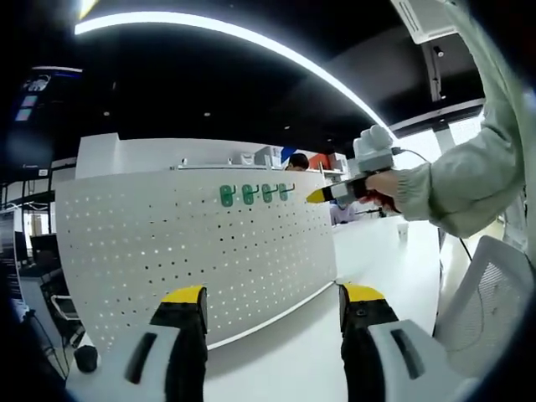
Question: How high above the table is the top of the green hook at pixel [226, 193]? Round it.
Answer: Approximately 0.33 m.

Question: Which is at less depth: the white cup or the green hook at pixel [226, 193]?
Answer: The green hook.

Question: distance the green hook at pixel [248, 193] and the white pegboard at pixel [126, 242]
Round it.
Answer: Approximately 0.27 m.

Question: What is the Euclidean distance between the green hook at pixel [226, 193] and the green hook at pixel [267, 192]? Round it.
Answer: Approximately 0.10 m.

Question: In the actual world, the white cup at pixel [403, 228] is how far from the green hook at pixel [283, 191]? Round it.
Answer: Approximately 0.77 m.

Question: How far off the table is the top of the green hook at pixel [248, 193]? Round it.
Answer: Approximately 0.32 m.

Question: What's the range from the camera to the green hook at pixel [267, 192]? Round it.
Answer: Approximately 0.41 m.

